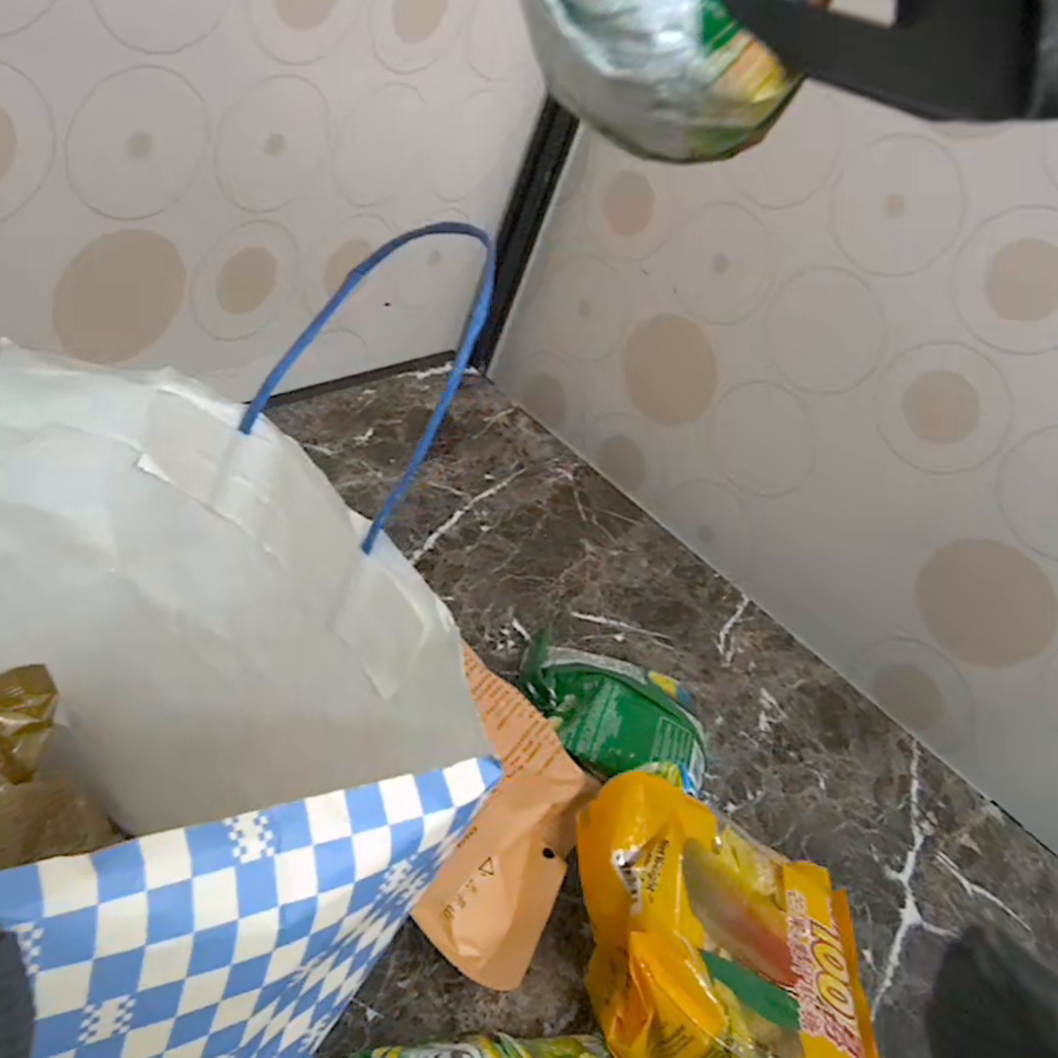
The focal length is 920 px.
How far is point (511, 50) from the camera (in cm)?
83.6
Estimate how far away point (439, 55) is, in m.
0.778
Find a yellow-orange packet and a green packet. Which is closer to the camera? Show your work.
Yellow-orange packet: pixel (725, 943), depth ≈ 47.7 cm
Green packet: pixel (623, 707), depth ≈ 59.0 cm
Depths: 47.7 < 59.0
Closer to the camera: yellow-orange packet
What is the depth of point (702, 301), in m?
0.879
